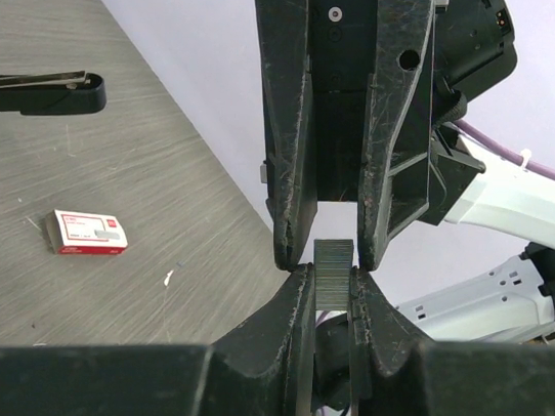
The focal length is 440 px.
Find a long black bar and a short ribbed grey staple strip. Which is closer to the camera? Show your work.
Long black bar: at (5, 92), depth ≈ 33.7 cm
Short ribbed grey staple strip: at (334, 266), depth ≈ 14.3 cm
Comparison: 14.3 < 33.7
Closer to the camera: short ribbed grey staple strip
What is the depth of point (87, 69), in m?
0.57
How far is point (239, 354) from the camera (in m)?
0.08
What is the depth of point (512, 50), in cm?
26.5
